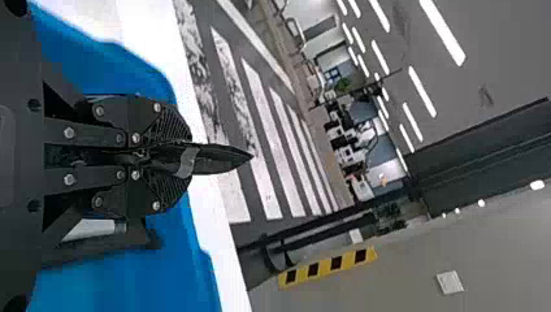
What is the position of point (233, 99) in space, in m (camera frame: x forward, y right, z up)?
(2.894, -0.478, 0.567)

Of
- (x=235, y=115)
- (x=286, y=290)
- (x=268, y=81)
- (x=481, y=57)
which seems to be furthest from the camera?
(x=268, y=81)

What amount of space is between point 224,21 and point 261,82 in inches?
38.32

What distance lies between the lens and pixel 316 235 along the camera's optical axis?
2.203 metres

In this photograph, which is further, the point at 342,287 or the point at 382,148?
the point at 382,148

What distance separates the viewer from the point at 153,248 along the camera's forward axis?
25.5 cm

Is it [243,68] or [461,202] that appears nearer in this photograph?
[461,202]

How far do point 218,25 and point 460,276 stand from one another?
3453 millimetres

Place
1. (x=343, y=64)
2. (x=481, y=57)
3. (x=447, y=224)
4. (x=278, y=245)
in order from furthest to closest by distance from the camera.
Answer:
(x=343, y=64) > (x=481, y=57) > (x=278, y=245) > (x=447, y=224)

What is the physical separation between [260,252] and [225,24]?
9.853 ft

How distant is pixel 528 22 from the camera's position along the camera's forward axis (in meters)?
2.519

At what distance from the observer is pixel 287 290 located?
220.3 centimetres

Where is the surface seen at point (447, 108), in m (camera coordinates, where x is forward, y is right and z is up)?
(5.137, 3.072, 0.847)

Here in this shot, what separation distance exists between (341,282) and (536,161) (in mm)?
1409

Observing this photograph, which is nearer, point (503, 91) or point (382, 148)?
point (503, 91)

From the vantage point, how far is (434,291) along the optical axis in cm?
185.3

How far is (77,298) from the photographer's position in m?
0.226

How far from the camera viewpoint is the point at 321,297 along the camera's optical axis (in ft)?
6.900

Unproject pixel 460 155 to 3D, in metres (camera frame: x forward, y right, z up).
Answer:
(1.339, 0.864, -0.003)

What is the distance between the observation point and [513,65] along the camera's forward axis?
2.918m

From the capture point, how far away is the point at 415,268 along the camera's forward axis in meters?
1.918

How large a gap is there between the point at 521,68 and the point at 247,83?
2.922 meters

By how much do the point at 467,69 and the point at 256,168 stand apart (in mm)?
3318
